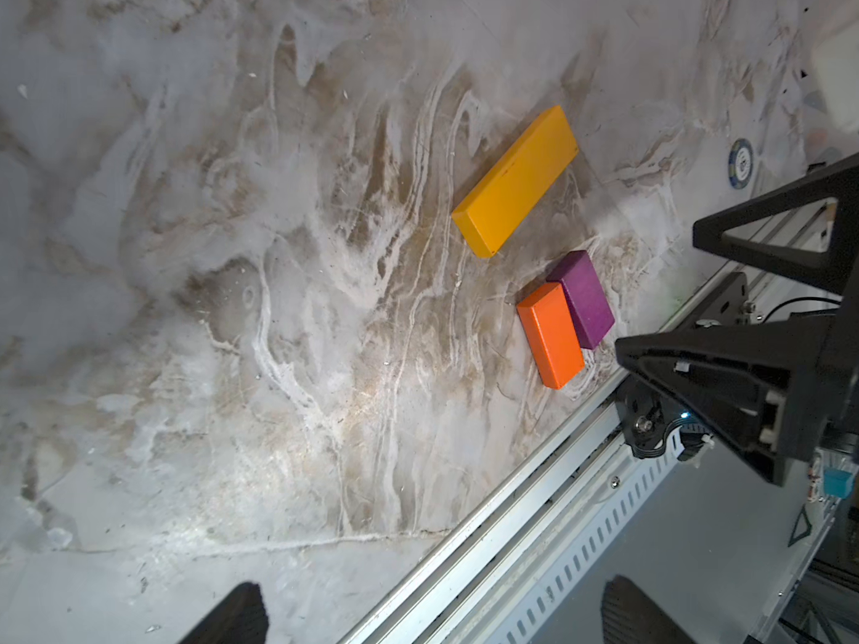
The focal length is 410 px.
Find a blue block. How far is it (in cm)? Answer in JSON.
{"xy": [838, 479], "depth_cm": 63.4}
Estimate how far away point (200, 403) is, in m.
0.180
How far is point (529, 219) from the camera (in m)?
0.261
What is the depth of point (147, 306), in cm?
16.5
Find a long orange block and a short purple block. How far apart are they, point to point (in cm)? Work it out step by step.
Long orange block: pixel (542, 310), depth ≈ 26.0 cm
Short purple block: pixel (575, 274), depth ≈ 27.0 cm
Offset in the image plane ≈ 3.3 cm
Depth offset = 27.0 - 26.0 = 1.0 cm
Total distance = √(offset in the image plane² + depth offset²) = √(3.3² + 1.0²) = 3.4 cm
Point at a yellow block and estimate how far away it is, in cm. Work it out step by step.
Position in the image: (493, 209)
Opposite edges: (466, 240), (568, 124)
Size in pixels = √((568 - 466)² + (240 - 124)²) = 154 px
True size ≈ 9.3 cm
Distance from the camera = focal length × true size / size in pixels = 410 × 9.3 / 154 = 24.8 cm
